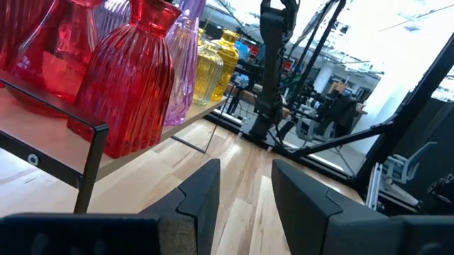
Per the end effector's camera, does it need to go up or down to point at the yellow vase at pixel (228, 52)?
up
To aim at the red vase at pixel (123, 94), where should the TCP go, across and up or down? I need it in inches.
3.2 inches to the left; 1.0 inches up
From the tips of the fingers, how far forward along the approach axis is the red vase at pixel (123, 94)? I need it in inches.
around 2.3 inches
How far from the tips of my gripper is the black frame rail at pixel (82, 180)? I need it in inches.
around 4.0 inches
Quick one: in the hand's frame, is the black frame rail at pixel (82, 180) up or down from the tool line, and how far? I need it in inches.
0.8 inches down
